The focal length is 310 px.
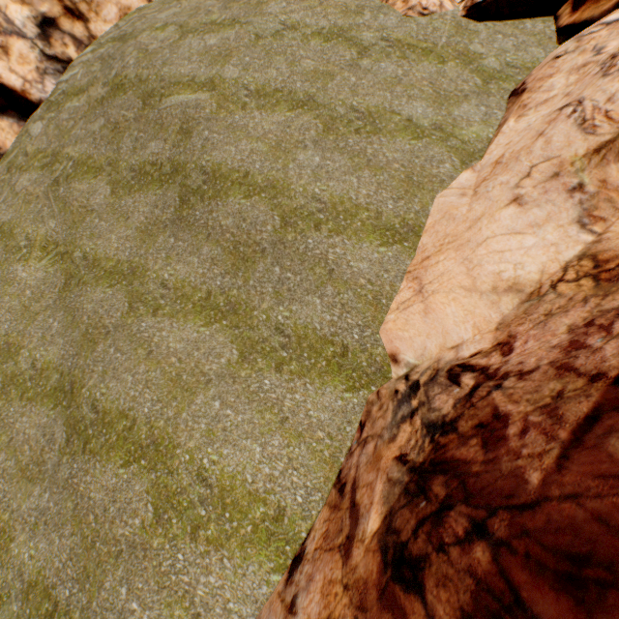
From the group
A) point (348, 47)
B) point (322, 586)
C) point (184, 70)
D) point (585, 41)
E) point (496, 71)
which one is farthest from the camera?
point (184, 70)

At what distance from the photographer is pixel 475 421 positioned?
12.0 ft

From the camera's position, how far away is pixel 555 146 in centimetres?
533

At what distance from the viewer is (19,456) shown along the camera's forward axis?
23.3ft

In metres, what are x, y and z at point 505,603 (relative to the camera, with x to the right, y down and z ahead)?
(1.31, 1.97, 2.07)

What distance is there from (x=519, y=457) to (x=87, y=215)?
11.9 m

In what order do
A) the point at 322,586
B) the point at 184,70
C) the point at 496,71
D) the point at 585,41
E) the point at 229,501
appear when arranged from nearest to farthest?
the point at 322,586
the point at 229,501
the point at 585,41
the point at 496,71
the point at 184,70

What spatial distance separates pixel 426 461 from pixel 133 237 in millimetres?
8809

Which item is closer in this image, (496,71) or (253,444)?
(253,444)

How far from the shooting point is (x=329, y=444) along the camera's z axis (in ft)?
18.4

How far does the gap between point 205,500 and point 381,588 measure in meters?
3.23

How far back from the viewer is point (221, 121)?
8.80 metres

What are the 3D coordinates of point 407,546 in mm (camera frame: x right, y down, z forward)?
(990, 2394, 3121)

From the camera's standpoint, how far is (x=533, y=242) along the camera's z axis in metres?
5.13

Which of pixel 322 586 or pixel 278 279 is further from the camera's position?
pixel 278 279

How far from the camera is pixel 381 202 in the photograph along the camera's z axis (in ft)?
23.2

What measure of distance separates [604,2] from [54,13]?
1995 centimetres

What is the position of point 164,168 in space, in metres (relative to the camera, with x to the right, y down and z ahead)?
(-4.21, -4.10, 9.02)

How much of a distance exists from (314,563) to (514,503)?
3.17 meters

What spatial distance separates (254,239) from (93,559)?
21.7ft

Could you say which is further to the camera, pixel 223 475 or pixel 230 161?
pixel 230 161

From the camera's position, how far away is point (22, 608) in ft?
18.4

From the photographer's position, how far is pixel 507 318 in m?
5.02
